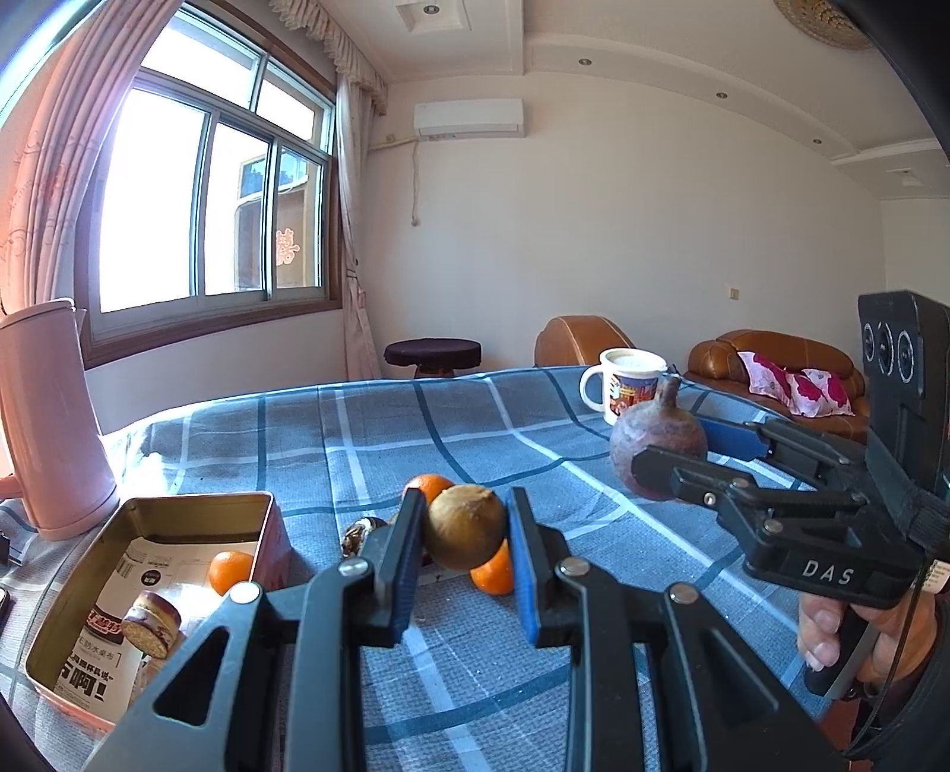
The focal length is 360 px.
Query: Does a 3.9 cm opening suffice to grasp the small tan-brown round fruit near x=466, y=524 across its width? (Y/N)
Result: Y
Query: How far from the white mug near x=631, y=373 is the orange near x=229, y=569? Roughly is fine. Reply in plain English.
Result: Straight-line distance, the orange near x=229, y=569 to the white mug near x=631, y=373: 48 cm.
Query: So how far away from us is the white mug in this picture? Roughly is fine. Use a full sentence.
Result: The distance between the lens and the white mug is 45 cm.
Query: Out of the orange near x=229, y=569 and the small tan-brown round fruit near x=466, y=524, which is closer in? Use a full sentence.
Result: Between the small tan-brown round fruit near x=466, y=524 and the orange near x=229, y=569, the nearer to the camera turns out to be the small tan-brown round fruit.
